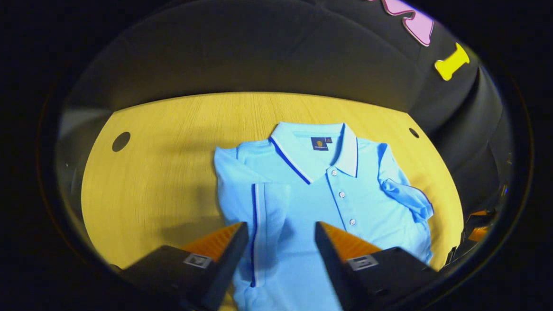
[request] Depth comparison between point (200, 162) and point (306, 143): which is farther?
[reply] Point (306, 143), I'd say.
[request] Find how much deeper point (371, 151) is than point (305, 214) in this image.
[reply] Point (371, 151) sits 8.9 centimeters further back.
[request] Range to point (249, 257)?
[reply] Its depth is about 13.7 centimeters.
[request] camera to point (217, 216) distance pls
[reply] About 17.1 centimeters from the camera.
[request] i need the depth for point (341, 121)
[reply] Roughly 32.6 centimeters from the viewpoint.
